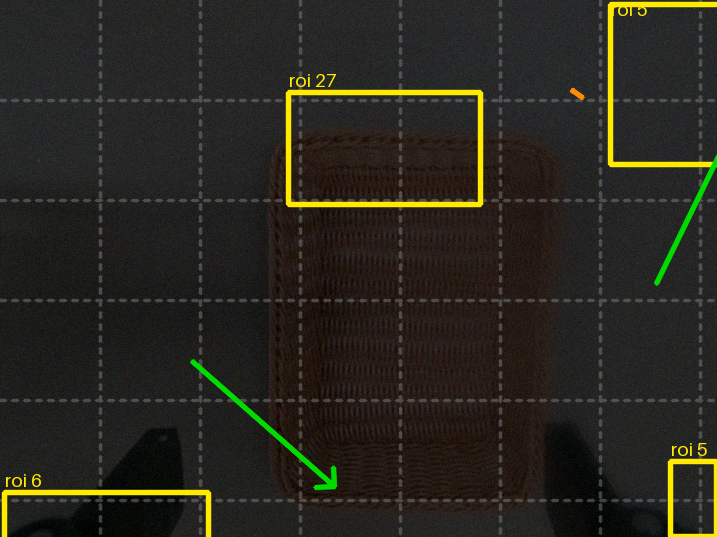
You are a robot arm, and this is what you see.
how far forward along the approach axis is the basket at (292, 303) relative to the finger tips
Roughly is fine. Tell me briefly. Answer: About 37 cm along the axis.
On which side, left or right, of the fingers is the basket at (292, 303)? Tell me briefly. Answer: left
